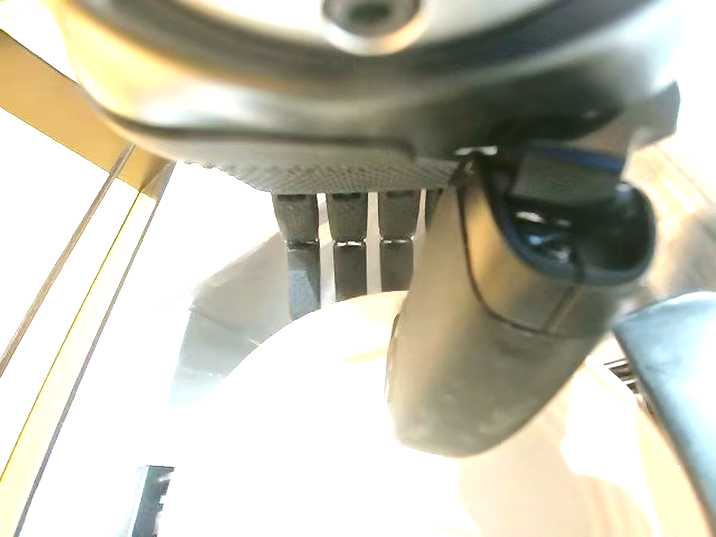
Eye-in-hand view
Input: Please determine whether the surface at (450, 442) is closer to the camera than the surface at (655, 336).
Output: Yes
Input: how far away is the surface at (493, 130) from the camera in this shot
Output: 5.4 cm
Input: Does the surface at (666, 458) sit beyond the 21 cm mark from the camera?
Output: No
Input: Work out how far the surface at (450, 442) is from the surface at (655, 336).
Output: 8.4 cm
